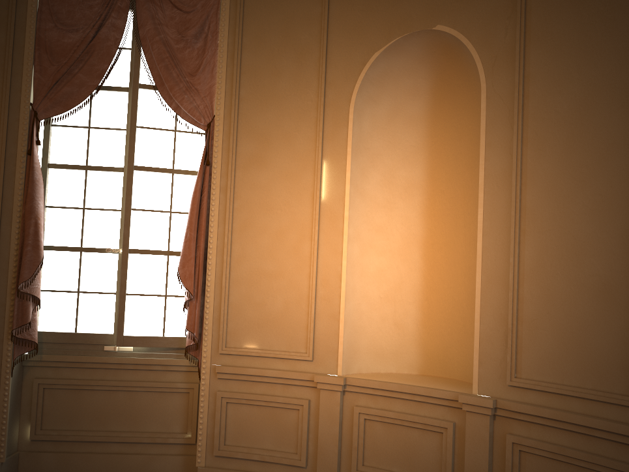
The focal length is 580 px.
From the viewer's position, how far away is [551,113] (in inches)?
122

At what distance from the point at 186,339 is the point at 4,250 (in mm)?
1397

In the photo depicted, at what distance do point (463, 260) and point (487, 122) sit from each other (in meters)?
0.94

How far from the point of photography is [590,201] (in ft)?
9.40

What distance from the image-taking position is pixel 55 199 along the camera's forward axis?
176 inches

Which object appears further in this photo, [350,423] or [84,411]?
[84,411]

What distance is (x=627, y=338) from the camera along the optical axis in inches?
104

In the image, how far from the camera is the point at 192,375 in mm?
4375

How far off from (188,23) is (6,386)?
2878 millimetres

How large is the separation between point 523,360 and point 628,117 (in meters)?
1.35

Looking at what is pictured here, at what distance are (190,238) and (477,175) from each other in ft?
6.63

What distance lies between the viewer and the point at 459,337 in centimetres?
379

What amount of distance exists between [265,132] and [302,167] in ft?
1.29

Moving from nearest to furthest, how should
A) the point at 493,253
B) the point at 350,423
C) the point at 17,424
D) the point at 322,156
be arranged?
1. the point at 493,253
2. the point at 350,423
3. the point at 322,156
4. the point at 17,424

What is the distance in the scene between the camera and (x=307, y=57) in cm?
414

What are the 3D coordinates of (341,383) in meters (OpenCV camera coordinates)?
(0.17, 0.95, 3.69)

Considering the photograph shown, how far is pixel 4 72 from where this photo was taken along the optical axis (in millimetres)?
4230

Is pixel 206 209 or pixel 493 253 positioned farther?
pixel 206 209

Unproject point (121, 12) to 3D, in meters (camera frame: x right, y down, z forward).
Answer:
(-1.42, -1.64, 4.41)

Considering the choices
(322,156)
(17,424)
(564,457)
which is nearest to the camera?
(564,457)

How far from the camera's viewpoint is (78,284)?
4415mm

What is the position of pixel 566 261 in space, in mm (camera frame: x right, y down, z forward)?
(1306, 133, 2939)

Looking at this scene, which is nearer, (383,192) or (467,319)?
(467,319)
